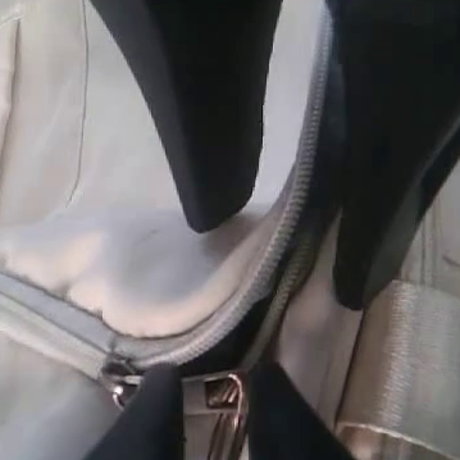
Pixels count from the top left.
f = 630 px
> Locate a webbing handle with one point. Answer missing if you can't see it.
(438, 391)
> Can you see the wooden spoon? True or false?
false
